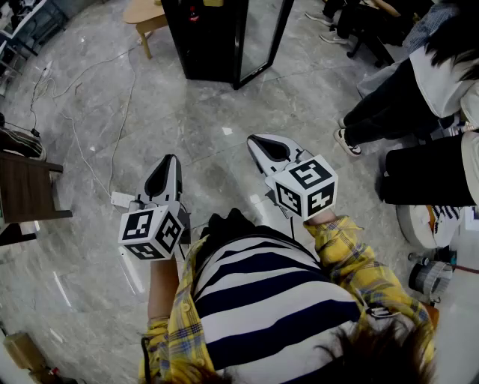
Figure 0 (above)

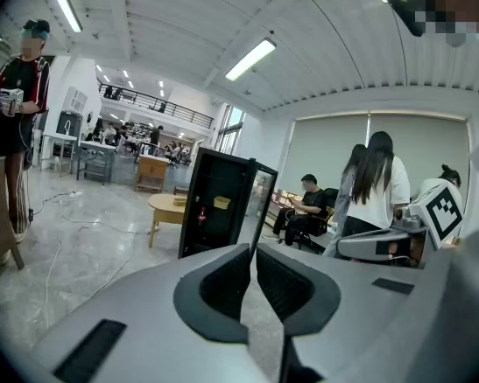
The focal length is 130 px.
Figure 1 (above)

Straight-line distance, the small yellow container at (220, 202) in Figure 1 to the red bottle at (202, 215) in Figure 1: 0.20 metres.
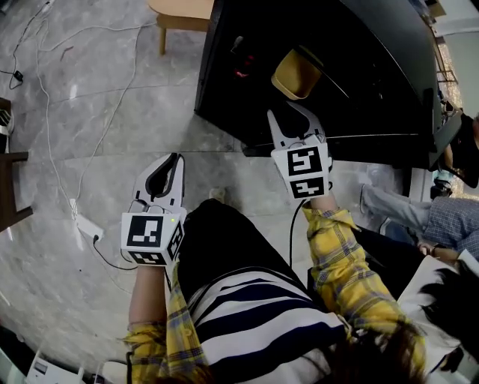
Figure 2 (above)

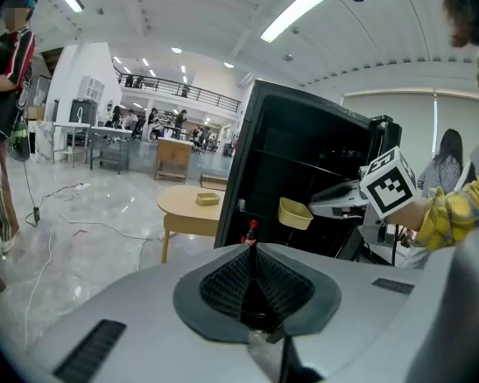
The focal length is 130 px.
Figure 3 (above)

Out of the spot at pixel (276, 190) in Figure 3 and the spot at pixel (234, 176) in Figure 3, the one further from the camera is the spot at pixel (276, 190) in Figure 3.
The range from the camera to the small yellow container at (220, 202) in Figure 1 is 0.92 metres.
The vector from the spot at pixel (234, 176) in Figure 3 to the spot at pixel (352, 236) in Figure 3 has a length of 0.35 metres.
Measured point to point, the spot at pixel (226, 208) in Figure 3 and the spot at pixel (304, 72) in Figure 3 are 3.24 metres apart.
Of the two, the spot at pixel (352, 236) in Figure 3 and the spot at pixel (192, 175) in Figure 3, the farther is the spot at pixel (192, 175) in Figure 3.
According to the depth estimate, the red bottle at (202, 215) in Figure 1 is 0.99 metres from the camera.
